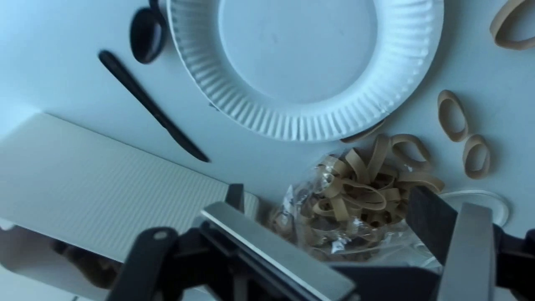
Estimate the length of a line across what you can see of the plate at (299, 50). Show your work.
Physical span ~ 21.6 cm
Edges: (187, 71), (427, 71)
Span in pixels = 427 - 187 = 240 px
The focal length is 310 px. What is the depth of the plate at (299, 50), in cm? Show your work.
Distance = focal length * physical span / span in pixels = 310 * 21.6 / 240 = 27.9 cm
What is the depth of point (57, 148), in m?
0.416
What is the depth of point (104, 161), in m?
0.429
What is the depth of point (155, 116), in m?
0.387
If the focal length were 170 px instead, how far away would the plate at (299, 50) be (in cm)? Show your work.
Distance = focal length * physical span / span in pixels = 170 * 21.6 / 240 = 15.3 cm
